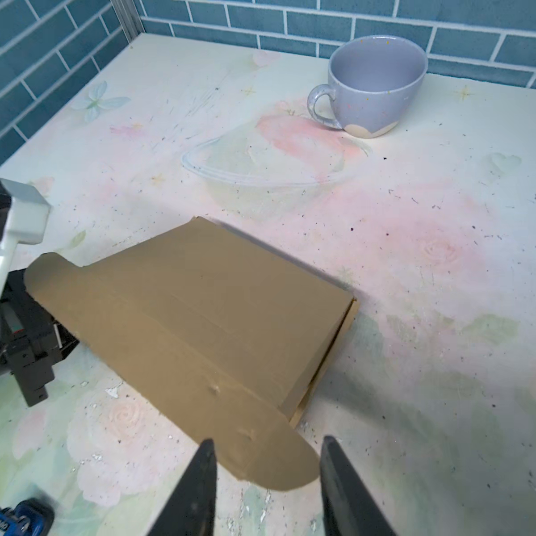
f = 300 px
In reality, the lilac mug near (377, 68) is 12 centimeters wide.
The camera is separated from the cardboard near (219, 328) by 22 centimeters.
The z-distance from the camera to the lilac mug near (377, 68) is 42 centimeters.
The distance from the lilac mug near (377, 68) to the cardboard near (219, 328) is 42 centimeters.
